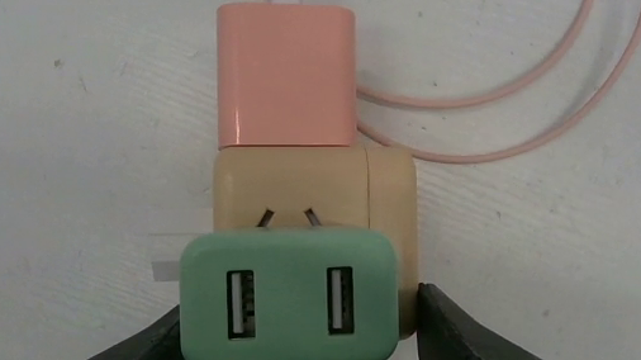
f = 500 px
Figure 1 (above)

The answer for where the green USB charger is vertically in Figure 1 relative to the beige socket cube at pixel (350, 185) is down.
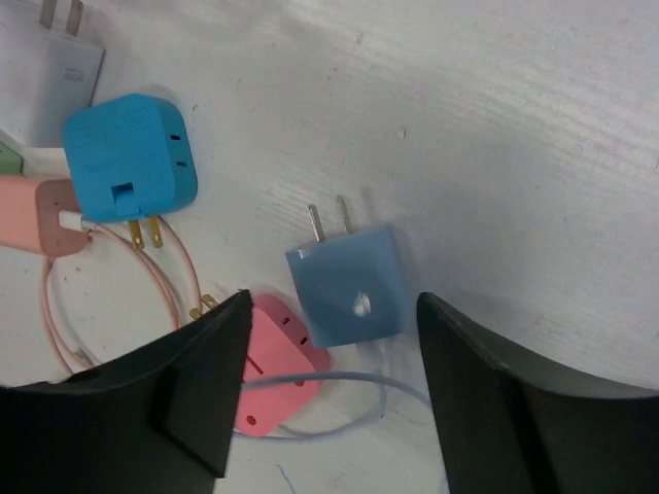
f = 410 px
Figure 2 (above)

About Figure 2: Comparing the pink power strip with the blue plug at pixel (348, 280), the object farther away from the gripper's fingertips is the pink power strip.
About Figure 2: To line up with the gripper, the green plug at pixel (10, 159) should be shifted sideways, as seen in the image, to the right.
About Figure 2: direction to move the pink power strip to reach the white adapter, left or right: left
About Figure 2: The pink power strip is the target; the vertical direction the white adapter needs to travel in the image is down.
